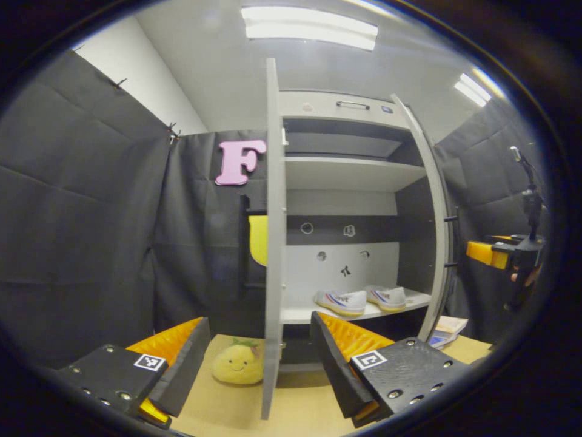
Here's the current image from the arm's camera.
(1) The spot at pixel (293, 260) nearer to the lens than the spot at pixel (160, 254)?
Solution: Yep.
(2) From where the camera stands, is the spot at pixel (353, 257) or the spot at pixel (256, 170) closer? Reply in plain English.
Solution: For the spot at pixel (353, 257) versus the spot at pixel (256, 170), closer to the camera is the spot at pixel (353, 257).
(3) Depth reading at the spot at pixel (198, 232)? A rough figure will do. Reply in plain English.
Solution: Relative to the camera, the spot at pixel (198, 232) sits at a depth of 38 inches.
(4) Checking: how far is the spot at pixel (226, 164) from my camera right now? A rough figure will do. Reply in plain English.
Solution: The camera sees the spot at pixel (226, 164) at a depth of 43 inches.
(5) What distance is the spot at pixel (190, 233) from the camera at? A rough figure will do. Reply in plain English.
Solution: Looking through the camera, the spot at pixel (190, 233) is about 38 inches away.
